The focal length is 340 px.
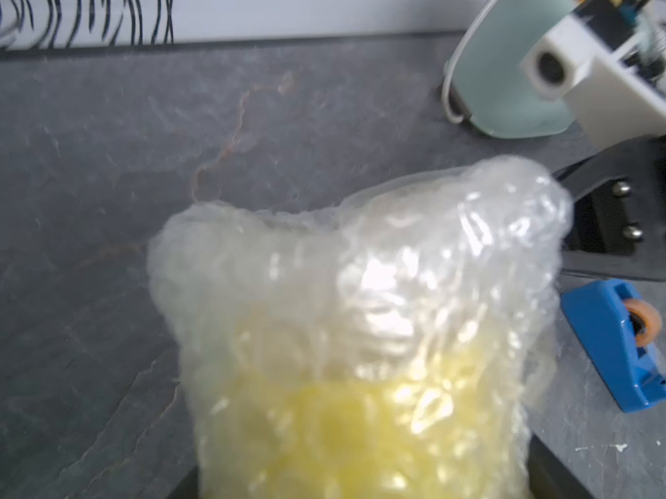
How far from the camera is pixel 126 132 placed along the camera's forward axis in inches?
11.24

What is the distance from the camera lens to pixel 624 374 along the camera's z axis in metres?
0.293

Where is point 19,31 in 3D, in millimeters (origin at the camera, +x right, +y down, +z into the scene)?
(-244, -162, 294)

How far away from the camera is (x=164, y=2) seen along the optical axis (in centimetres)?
33.5

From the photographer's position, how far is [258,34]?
15.93 inches

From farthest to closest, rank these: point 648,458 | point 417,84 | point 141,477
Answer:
point 417,84, point 648,458, point 141,477

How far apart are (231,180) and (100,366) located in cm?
14.8

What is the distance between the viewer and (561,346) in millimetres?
316

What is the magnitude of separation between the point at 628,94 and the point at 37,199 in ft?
1.187

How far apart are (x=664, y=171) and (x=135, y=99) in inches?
14.59

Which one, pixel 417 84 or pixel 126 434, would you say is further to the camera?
pixel 417 84

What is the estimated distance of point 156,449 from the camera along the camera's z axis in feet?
0.674

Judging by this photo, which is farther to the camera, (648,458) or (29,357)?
(648,458)

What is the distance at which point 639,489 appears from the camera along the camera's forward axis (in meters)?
0.272

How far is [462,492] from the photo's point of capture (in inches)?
2.52

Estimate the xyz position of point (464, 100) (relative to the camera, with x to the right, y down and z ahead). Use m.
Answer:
(0.171, -0.181, 0.410)

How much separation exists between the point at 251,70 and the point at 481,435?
376mm
